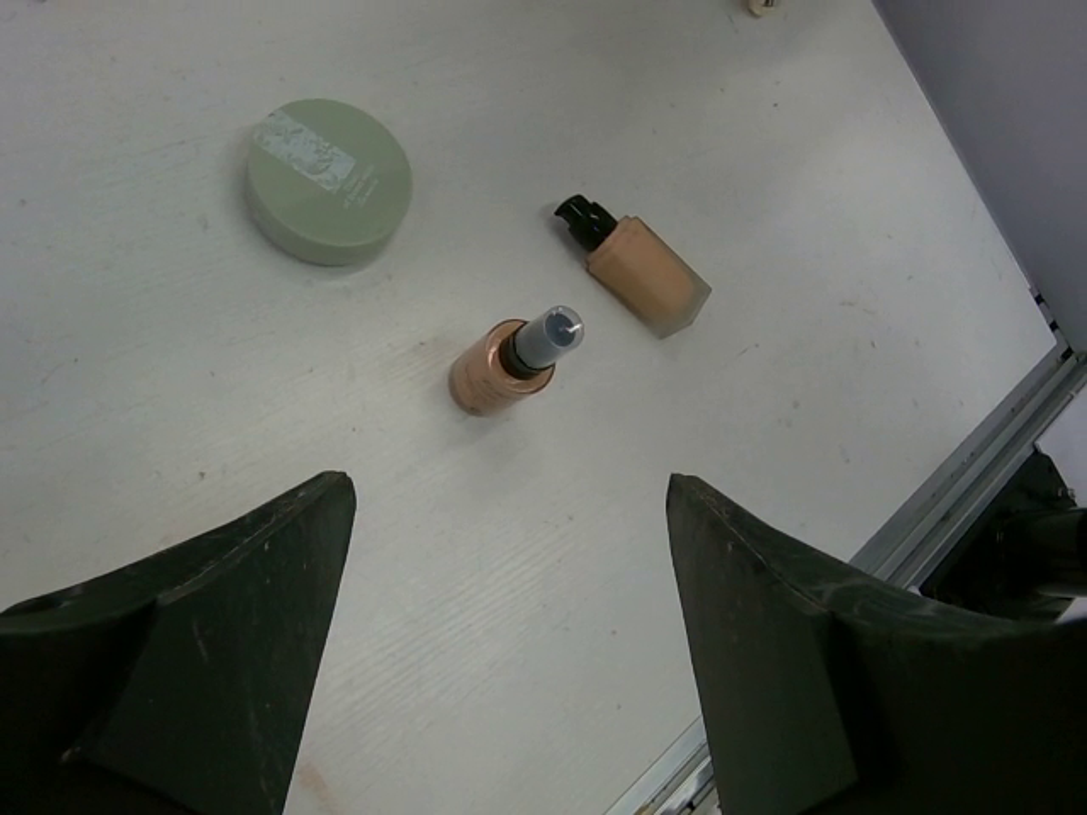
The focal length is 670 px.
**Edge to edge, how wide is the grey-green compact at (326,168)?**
I'd put it at 3.1 in.

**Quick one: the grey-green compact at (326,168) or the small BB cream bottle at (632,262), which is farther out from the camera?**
It's the small BB cream bottle.

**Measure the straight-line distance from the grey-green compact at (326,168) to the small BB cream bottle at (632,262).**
The distance is about 6.7 in.

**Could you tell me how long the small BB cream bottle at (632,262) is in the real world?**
It measures roughly 3.9 in.

